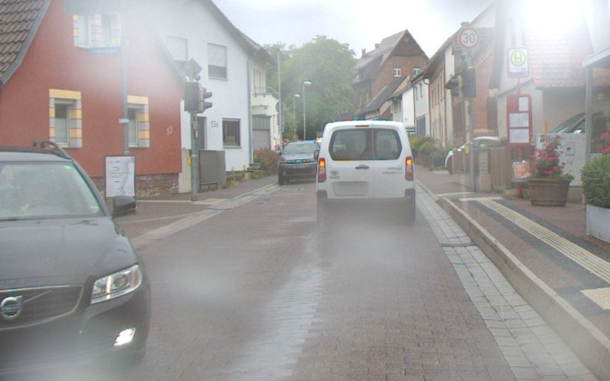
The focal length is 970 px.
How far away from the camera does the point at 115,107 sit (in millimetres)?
27382

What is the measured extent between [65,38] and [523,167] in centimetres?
1240

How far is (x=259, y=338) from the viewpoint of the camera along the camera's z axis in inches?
298

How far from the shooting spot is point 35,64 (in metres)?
24.6

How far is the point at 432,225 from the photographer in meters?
16.8

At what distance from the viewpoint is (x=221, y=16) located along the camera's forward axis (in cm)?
4304

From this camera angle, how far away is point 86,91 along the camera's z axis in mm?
26389

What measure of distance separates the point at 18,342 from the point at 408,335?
2.89 m

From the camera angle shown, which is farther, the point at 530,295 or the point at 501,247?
the point at 501,247

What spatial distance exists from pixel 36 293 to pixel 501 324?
3770 mm

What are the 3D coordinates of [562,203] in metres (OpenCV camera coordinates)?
(4.74, 0.25, 17.58)

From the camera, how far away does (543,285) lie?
8898mm

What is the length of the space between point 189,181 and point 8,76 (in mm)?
8558

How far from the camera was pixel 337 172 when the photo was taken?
16.6 m

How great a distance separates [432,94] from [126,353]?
7150cm

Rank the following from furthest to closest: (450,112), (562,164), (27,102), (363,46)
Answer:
(450,112) > (27,102) > (562,164) > (363,46)

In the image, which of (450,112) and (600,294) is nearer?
(600,294)

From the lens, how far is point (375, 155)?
16.5m

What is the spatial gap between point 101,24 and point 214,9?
16091mm

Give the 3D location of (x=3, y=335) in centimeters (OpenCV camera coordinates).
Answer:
(-171, 79, 585)

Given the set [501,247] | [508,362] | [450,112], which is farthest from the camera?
[450,112]

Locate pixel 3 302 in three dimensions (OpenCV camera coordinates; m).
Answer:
(-1.71, 0.61, 5.86)

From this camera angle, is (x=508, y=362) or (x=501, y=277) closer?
(x=508, y=362)
